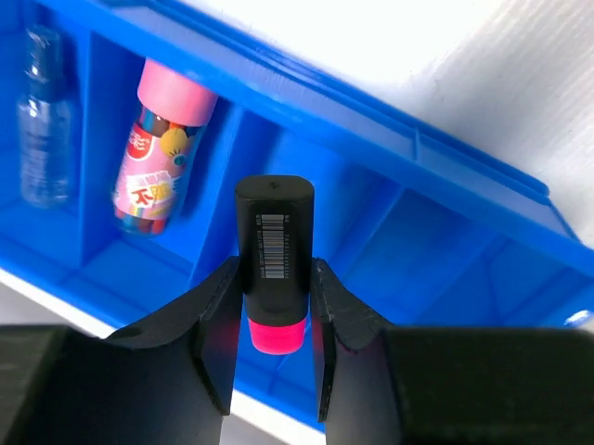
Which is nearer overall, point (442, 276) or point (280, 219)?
point (280, 219)

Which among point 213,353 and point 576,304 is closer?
point 213,353

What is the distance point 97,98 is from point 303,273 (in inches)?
6.02

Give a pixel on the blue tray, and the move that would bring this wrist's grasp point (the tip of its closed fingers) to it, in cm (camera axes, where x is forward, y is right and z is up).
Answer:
(390, 162), offset (-1.0, 4.4, 4.1)

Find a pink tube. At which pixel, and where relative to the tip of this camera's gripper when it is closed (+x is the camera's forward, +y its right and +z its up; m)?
[153, 171], offset (0.073, -0.078, 0.050)

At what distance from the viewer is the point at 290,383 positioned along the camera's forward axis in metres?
0.26

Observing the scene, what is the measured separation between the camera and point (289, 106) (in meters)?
0.14

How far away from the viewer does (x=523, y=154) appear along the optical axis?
202mm

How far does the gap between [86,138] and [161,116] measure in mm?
45

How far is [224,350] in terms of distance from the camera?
102 millimetres

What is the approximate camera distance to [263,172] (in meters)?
0.25

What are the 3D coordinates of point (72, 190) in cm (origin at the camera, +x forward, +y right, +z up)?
(29.6, -17.8, 2.9)

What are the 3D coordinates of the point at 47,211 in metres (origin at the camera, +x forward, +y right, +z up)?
(0.291, -0.195, 0.011)

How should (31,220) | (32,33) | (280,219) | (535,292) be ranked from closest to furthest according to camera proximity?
(280,219), (535,292), (32,33), (31,220)

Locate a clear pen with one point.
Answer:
[42,120]

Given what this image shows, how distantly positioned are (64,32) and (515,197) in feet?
0.94

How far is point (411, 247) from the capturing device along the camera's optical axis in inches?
9.79

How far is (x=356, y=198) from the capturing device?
0.24 metres

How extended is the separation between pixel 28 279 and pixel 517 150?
1.061 ft

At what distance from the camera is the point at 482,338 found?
0.03 m
